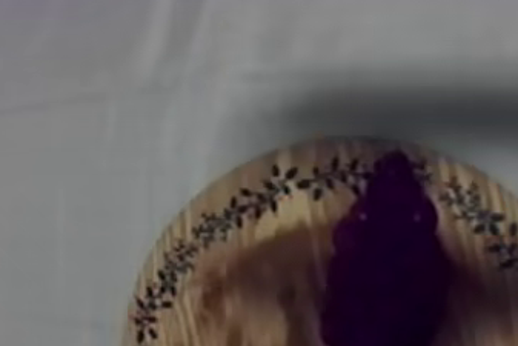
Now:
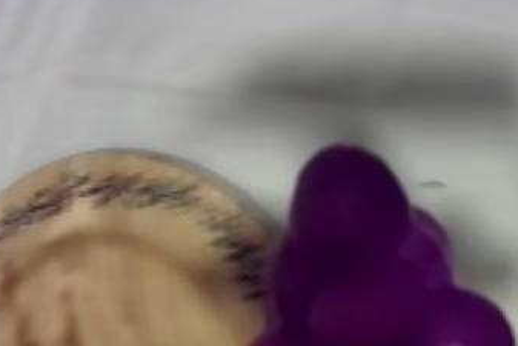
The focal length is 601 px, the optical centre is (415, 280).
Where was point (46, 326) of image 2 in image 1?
[265, 332]
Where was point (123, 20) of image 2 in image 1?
[308, 9]
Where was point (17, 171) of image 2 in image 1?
[209, 175]
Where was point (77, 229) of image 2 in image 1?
[294, 225]
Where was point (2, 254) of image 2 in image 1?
[202, 264]
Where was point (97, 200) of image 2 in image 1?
[314, 191]
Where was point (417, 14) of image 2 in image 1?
out of view
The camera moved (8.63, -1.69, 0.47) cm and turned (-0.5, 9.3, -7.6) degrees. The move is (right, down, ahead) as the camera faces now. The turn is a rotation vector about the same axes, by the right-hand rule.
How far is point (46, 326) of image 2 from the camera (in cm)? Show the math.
Match in image 1: (265, 332)
Lens distortion: too large to triangulate
Depth ≈ 33.0 cm
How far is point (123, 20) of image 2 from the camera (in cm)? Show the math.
Match in image 1: (308, 9)
Lens distortion: too large to triangulate
Depth ≈ 31.6 cm
